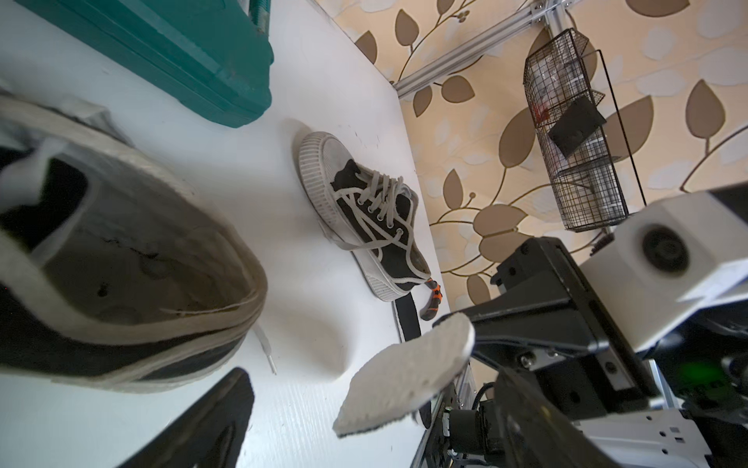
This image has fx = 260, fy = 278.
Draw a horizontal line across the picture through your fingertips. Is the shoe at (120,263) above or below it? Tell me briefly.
In the picture, the shoe at (120,263) is above the fingertips.
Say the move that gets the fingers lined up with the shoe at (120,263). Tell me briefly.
12.8 centimeters left and 1.5 centimeters up, then it's aligned.
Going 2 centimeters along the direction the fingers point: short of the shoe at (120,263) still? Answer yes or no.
yes
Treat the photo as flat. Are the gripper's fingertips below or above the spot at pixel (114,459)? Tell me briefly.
In the photo, the gripper's fingertips are above the spot at pixel (114,459).
